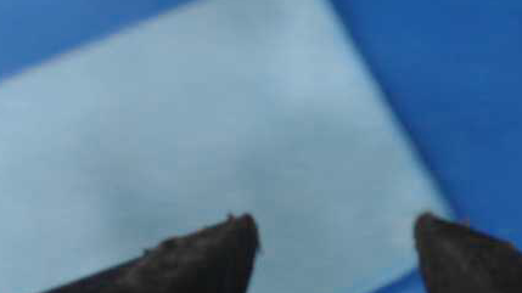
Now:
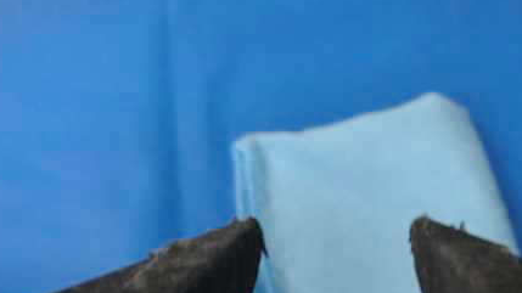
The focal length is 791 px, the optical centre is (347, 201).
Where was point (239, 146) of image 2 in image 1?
out of view
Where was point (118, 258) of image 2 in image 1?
out of view
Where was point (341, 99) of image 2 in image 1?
out of view
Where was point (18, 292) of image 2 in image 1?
out of view
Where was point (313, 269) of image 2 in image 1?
out of view
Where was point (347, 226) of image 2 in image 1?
out of view
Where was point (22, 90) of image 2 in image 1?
out of view
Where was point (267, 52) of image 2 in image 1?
out of view
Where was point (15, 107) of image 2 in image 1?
out of view
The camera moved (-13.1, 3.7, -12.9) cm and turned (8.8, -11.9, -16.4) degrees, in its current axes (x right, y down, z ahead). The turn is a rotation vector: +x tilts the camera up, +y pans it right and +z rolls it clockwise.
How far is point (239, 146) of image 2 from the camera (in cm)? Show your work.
Same point in image 1: out of view, so can't triangulate
Depth ≈ 45.2 cm
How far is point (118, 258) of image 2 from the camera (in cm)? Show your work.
Same point in image 1: out of view, so can't triangulate
Depth ≈ 44.0 cm
